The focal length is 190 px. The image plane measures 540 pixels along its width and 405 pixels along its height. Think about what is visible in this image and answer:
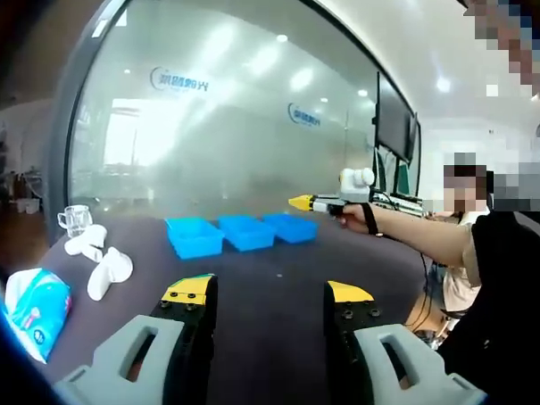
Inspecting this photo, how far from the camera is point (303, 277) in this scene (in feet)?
1.238

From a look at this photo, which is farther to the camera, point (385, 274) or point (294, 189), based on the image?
point (294, 189)

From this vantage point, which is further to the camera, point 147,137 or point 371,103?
point 371,103

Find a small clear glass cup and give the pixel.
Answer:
(74,219)

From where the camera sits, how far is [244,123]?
738 millimetres

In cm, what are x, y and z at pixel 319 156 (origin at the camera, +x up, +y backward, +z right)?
(26.3, -103.4, 28.0)

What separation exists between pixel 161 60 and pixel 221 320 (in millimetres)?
819

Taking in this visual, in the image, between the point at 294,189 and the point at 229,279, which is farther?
the point at 294,189

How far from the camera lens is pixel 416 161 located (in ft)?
7.772

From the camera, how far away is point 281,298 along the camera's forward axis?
30.0 cm

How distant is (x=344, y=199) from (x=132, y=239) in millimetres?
565

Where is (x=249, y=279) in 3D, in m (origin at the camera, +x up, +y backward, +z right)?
(-0.153, -0.352, -0.041)

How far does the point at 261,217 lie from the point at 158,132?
578 mm

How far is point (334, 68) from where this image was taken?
98.0 cm

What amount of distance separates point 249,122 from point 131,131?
1.580 feet

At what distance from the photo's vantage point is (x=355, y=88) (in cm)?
115.0

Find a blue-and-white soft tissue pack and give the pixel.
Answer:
(35, 307)

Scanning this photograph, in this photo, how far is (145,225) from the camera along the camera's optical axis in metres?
0.548

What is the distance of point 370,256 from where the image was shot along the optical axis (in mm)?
497
